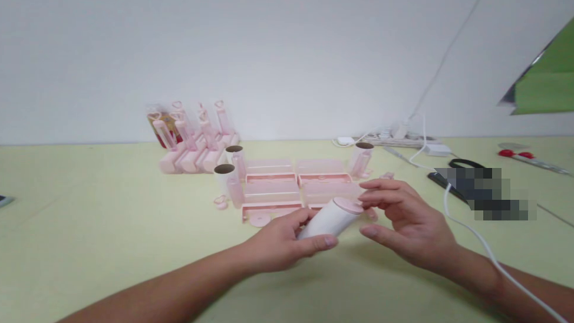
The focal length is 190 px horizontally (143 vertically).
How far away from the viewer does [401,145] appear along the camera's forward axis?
25.43 inches

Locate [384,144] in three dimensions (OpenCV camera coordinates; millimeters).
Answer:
(308, -73, 644)

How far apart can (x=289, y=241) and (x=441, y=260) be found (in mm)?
158

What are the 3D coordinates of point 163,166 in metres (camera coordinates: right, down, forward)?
(-0.317, 0.017, 0.467)

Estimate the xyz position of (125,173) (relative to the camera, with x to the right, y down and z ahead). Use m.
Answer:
(-0.428, 0.043, 0.477)

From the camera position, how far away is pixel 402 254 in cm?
20.5

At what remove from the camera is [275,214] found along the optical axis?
36.3 cm

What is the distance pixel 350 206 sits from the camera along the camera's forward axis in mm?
248

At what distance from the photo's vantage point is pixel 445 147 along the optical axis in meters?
0.598

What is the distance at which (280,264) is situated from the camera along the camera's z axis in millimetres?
223

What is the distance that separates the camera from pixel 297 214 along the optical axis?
274 millimetres

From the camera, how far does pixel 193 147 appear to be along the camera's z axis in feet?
1.642

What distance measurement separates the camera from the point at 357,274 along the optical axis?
0.276 metres
